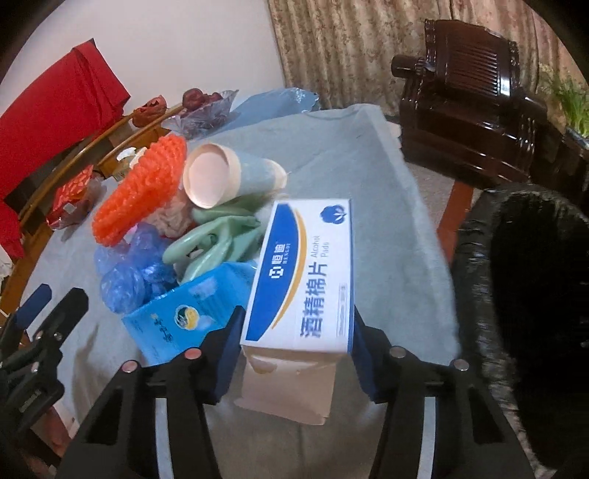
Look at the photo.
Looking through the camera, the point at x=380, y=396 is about 6.2 cm away.
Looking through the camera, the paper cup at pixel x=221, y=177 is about 15.9 cm away.
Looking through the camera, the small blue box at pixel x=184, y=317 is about 13.9 cm away.
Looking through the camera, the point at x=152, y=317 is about 12.9 cm away.
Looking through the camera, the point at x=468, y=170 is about 88.4 cm away.
